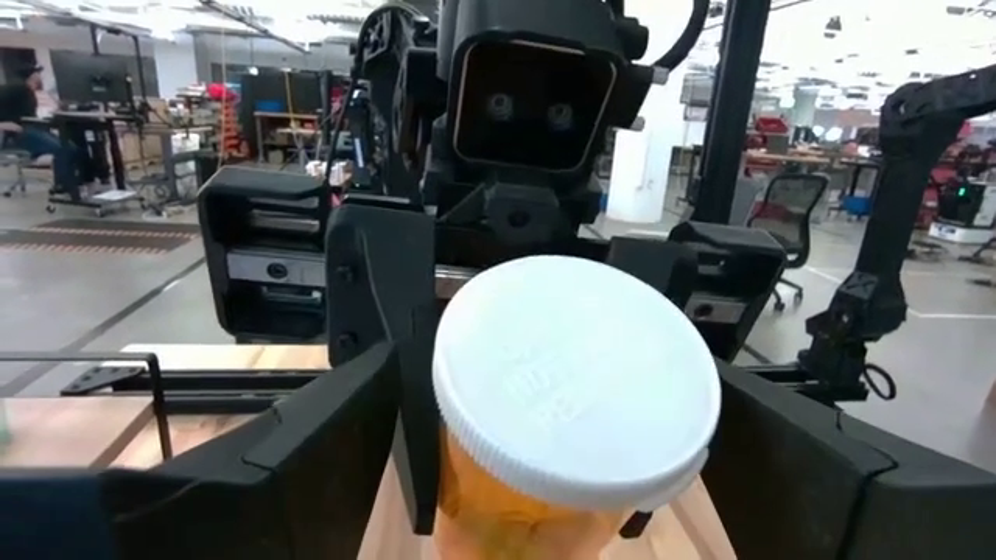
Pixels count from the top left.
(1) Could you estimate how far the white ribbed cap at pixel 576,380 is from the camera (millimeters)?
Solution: About 74 millimeters from the camera.
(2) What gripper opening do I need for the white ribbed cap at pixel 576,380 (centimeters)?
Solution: I'd say 4.2 centimeters.
